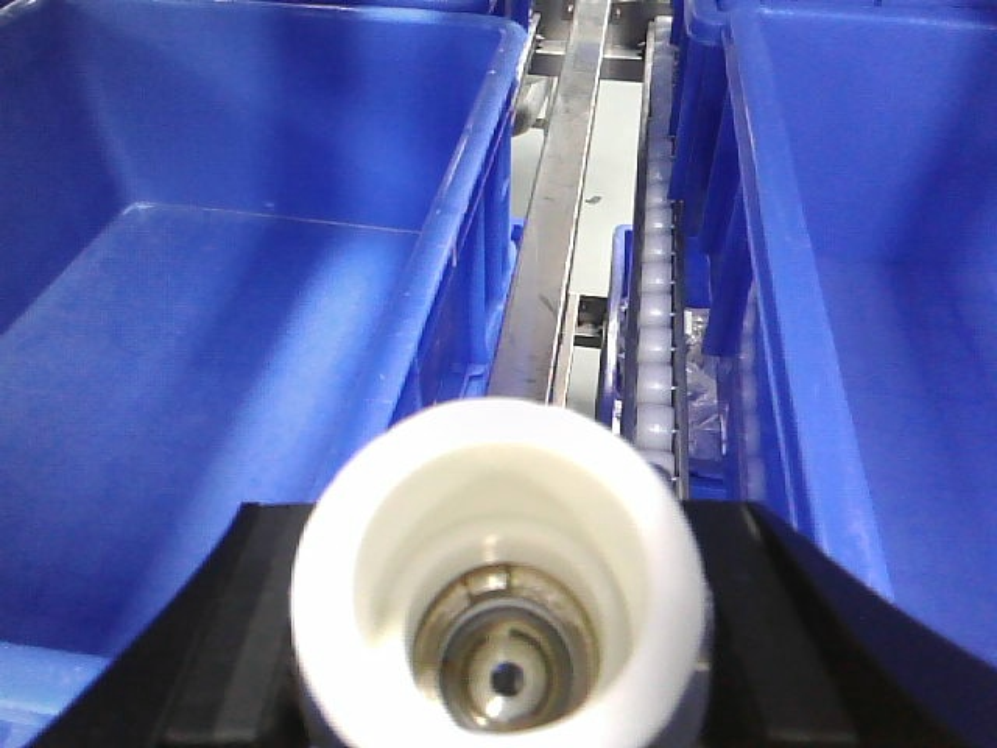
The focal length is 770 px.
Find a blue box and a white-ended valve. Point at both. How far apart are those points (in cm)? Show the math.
Blue box: pixel (257, 250), depth ~ 58.0 cm
White-ended valve: pixel (500, 585), depth ~ 10.3 cm
Offset across the image ~ 21.0 cm
Depth offset = 58.0 - 10.3 = 47.7 cm
Distance = sqrt(offset across the image**2 + depth offset**2) = sqrt(21.0**2 + 47.7**2) = 52.1 cm
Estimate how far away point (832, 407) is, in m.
0.23
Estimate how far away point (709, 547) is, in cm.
9.4
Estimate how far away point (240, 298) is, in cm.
54.3
